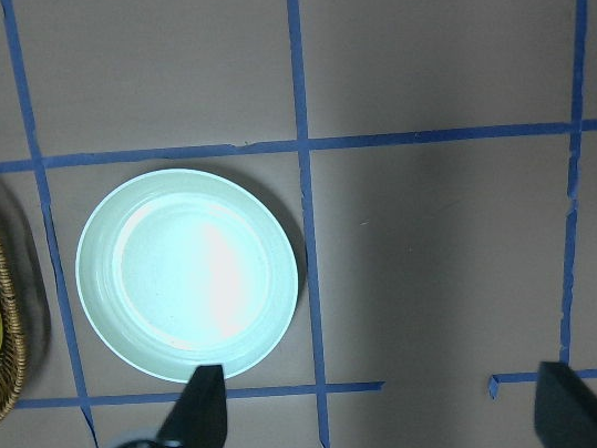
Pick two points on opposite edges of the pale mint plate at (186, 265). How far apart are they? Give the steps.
True size ≈ 19.6 cm
Edge pixels: (76, 276), (297, 276)
Apparent size = 297 - 76 = 221 px
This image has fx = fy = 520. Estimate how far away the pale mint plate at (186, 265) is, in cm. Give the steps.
Distance = focal length · true size / apparent size = 520 · 19.6 / 221 = 46.1 cm
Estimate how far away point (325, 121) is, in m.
0.447
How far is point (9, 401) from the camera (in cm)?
47.4
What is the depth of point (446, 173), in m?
0.458
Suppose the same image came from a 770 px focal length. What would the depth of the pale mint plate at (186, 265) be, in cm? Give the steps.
Distance = focal length · true size / apparent size = 770 · 19.6 / 221 = 68.3 cm
